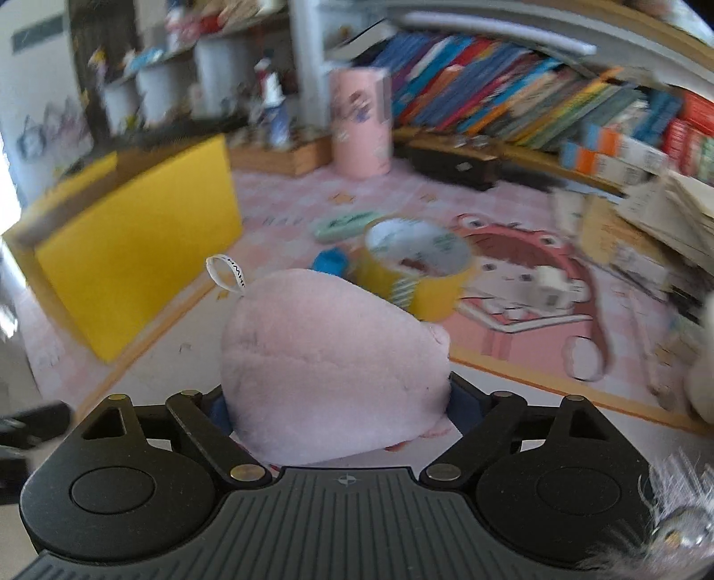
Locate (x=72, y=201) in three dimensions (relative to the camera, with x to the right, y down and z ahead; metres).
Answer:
(-0.367, -0.128, 0.325)

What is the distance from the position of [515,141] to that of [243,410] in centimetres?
57.4

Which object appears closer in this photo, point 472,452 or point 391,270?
point 472,452

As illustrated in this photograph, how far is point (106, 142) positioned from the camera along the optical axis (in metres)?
0.983

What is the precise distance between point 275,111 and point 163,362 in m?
0.407

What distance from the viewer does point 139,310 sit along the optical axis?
251mm

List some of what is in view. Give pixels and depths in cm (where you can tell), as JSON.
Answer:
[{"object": "white charger", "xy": [548, 285], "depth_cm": 22.6}, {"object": "pink plush toy", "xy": [330, 361], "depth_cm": 9.7}, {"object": "yellow tape roll", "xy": [415, 268]}]

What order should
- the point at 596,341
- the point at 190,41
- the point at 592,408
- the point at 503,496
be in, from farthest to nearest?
the point at 190,41, the point at 596,341, the point at 592,408, the point at 503,496

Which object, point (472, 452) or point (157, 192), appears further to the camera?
point (157, 192)

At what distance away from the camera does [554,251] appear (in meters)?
0.300

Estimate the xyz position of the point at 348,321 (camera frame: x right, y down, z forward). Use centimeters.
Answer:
(0.1, 0.7, 10.1)

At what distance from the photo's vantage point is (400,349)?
0.103 m

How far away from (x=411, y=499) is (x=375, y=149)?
1.483ft

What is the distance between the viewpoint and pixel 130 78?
93.2 centimetres

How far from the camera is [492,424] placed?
7.1cm

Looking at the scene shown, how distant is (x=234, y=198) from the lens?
330mm

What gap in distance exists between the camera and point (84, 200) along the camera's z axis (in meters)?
0.346

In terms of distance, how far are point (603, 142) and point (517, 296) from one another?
0.337 m
